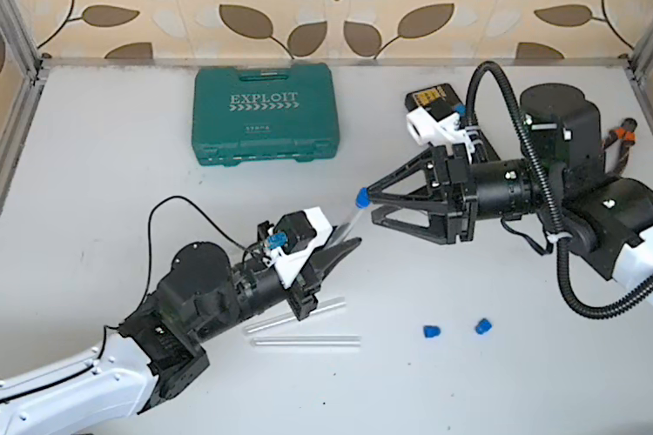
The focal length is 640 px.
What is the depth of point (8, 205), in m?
1.049
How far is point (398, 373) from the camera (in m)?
0.870
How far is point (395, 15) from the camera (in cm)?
118.3
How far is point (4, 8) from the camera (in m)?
1.144
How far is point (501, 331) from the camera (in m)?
0.895
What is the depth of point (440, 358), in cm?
88.4
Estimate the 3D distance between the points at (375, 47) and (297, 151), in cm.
30.9
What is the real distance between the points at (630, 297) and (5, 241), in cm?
87.7
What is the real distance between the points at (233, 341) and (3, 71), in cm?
68.0
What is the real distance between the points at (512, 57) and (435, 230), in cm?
70.1
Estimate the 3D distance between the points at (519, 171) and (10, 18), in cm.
94.7
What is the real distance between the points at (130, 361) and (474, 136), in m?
0.411
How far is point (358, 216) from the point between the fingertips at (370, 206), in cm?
1.8
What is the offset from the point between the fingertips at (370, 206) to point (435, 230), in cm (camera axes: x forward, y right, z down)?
0.1, 6.8, 2.5
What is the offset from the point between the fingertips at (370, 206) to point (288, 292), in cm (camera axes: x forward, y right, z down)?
1.7, -8.5, 9.3
